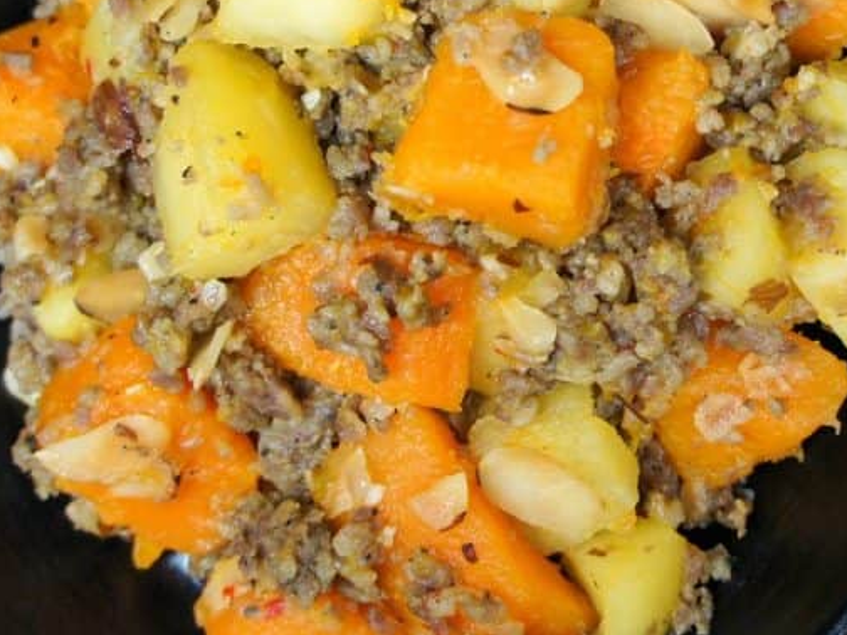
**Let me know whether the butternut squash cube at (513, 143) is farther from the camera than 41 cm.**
No

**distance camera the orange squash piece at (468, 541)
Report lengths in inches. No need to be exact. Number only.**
11

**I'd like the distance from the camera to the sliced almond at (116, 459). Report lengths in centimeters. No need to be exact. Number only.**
29

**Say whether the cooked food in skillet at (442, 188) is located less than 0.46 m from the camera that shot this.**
Yes

